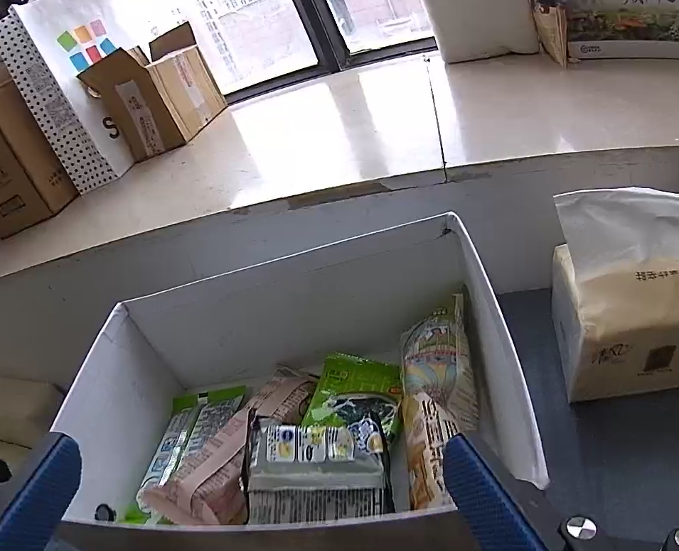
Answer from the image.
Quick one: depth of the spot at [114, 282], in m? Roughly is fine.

0.49

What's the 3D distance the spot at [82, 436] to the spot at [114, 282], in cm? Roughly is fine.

27

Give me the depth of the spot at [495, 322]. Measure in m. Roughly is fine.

0.22

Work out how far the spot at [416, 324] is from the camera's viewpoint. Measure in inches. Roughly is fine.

13

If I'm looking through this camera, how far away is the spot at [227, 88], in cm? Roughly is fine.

88

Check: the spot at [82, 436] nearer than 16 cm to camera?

No.

